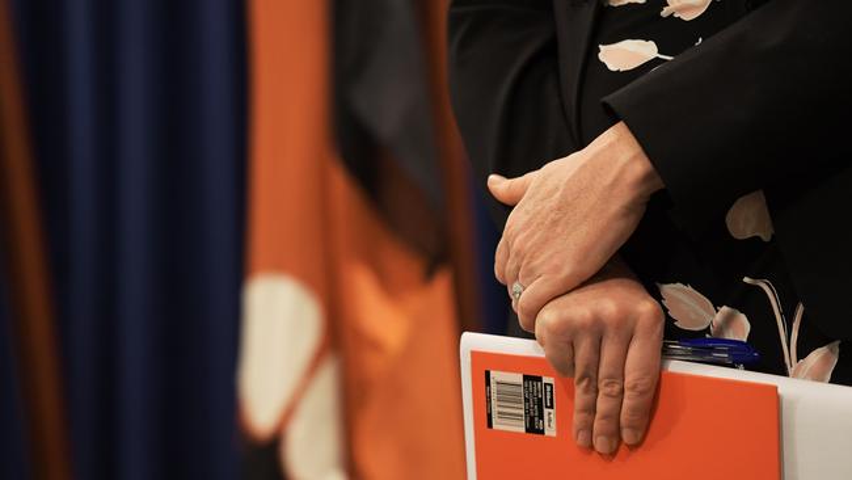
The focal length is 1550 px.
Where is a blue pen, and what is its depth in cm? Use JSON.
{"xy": [711, 352], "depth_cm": 113.3}
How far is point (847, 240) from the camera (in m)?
1.10
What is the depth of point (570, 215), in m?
1.15
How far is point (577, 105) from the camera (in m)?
1.25
